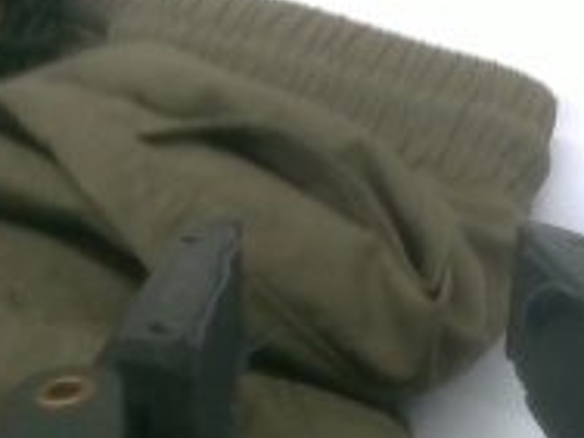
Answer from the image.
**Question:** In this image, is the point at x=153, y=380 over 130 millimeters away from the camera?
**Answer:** Nope.

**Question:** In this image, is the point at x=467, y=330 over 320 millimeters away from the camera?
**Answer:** Nope.

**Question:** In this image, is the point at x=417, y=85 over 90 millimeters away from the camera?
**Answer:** Yep.

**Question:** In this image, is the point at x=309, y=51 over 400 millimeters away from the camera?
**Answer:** Nope.

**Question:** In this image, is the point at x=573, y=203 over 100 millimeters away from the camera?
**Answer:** Yep.

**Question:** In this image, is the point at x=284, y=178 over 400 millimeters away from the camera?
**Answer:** Nope.

